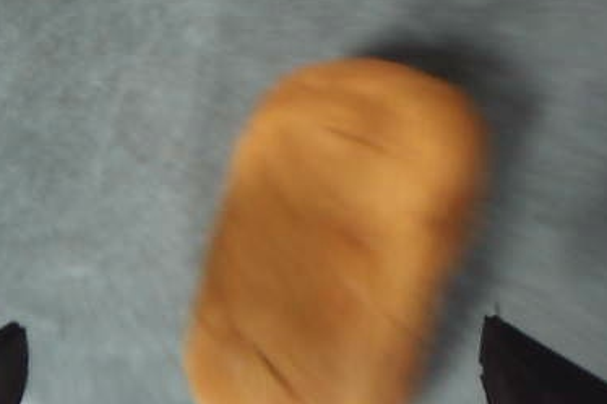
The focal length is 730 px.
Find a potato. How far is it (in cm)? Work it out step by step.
Pixel: (338, 268)
Endpoints: (213, 232), (438, 310)
Size in pixels = √((438 - 213)² + (310 - 232)²) = 238 px
True size ≈ 4.5 cm
Distance = focal length · true size / size in pixels = 730 · 4.5 / 238 = 13.8 cm
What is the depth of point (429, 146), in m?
0.128
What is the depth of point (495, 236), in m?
0.168
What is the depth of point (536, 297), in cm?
16.6
